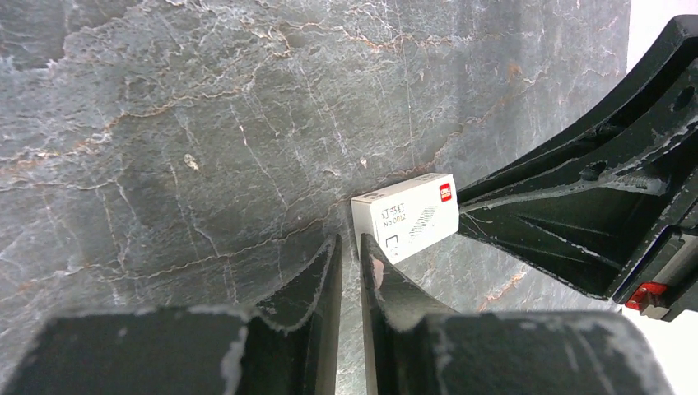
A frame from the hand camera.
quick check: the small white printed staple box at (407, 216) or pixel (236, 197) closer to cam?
pixel (236, 197)

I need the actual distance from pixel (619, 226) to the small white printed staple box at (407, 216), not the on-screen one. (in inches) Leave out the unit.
3.4

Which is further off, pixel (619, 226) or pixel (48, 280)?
pixel (619, 226)

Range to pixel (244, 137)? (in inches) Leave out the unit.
4.9

